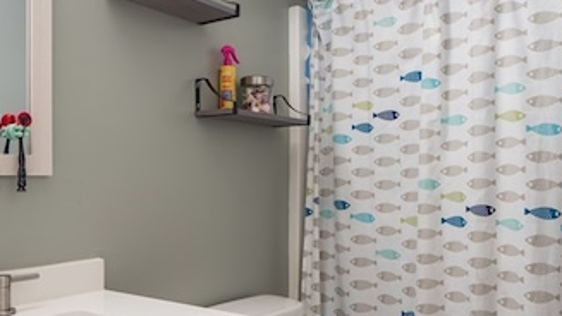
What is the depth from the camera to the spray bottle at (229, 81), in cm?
172.3
